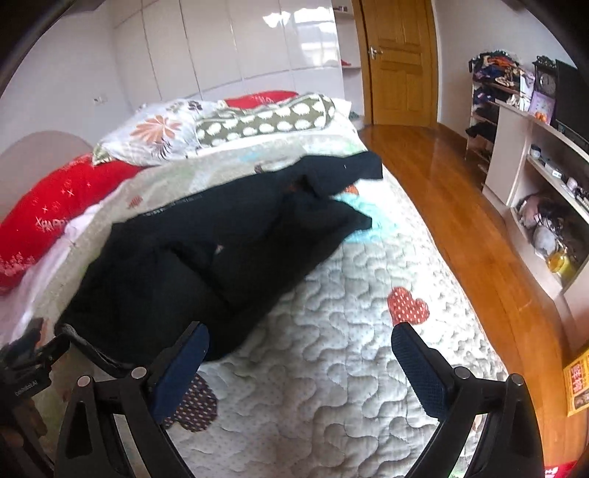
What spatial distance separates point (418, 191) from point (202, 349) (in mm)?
1474

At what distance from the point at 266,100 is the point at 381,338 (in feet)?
3.88

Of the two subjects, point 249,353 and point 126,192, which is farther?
point 126,192

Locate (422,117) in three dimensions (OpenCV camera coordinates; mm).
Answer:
(1576, -1801, 2111)

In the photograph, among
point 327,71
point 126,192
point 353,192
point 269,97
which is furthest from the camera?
point 327,71

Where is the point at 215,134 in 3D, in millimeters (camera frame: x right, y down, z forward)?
(-238, -372, 563)

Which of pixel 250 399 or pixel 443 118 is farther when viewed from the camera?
pixel 443 118

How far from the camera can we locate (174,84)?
4.709 ft

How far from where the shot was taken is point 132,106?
1.50 m

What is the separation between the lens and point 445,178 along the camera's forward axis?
4.297 ft

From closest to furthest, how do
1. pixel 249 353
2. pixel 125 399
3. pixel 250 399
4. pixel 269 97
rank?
1. pixel 125 399
2. pixel 250 399
3. pixel 249 353
4. pixel 269 97

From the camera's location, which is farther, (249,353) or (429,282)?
(429,282)

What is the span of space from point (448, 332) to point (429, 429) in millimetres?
96

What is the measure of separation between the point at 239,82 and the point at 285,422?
7.389 feet

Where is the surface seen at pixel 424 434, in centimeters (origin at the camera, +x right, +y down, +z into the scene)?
(8.7, 11.8, 10.1)

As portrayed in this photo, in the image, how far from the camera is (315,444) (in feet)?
0.37

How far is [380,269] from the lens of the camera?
21.1 cm

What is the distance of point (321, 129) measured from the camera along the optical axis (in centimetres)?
56.5

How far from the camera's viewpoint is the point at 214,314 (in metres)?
0.18

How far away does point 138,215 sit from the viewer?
0.37m

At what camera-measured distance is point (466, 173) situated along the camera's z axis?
1337 millimetres

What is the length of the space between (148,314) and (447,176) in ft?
6.03

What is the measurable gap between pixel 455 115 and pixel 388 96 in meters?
0.83
